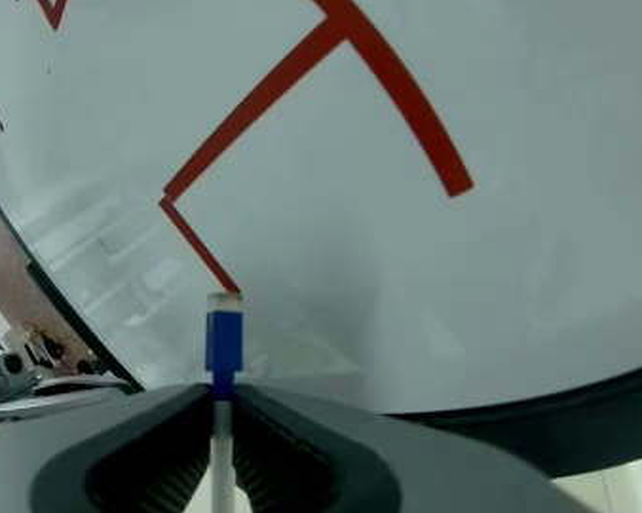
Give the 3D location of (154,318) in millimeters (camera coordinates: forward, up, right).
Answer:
(245, -64, -158)

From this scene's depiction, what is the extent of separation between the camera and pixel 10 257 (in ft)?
8.722

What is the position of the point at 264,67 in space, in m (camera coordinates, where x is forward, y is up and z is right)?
(0.103, 0.077, -0.019)

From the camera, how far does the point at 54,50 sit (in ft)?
0.352

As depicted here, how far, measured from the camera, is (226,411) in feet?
0.353

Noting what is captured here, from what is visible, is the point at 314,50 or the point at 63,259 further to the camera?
the point at 63,259

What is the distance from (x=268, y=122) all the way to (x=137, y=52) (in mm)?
83

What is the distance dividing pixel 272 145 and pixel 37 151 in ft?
0.787

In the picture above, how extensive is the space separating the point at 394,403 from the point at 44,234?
41.1 centimetres

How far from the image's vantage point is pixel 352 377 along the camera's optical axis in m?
0.196

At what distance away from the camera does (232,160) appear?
5.16 inches

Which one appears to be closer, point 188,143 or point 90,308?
point 188,143

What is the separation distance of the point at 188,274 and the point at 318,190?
11.8 cm

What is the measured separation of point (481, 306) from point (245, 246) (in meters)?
0.125

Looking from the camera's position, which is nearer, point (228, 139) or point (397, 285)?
point (228, 139)

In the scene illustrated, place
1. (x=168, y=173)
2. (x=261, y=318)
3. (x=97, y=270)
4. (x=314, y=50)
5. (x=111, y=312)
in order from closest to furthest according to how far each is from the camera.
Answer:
1. (x=314, y=50)
2. (x=168, y=173)
3. (x=261, y=318)
4. (x=97, y=270)
5. (x=111, y=312)

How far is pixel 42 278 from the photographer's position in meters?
0.310

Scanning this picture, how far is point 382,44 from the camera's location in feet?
0.298

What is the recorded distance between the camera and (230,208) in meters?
0.147

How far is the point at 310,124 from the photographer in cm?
11.4

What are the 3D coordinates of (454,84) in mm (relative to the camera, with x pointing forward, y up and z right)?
(93, 58, 50)

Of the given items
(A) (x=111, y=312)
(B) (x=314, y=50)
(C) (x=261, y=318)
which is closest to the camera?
(B) (x=314, y=50)

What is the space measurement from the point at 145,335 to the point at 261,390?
0.246 meters
